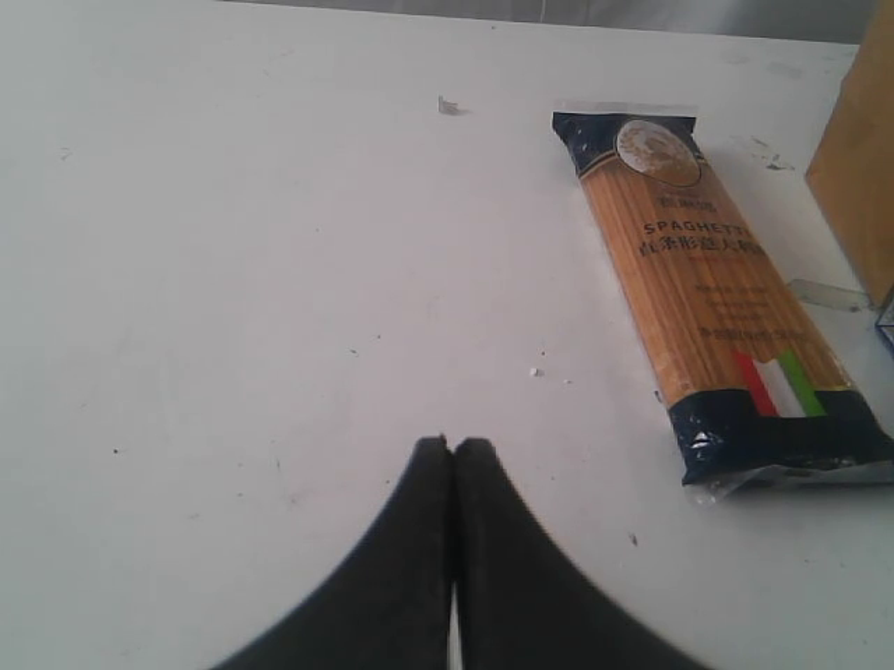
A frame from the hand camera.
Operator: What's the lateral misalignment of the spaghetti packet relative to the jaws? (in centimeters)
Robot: Right 13.6 cm.
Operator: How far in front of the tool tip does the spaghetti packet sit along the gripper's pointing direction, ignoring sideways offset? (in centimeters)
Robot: 22.9 cm.
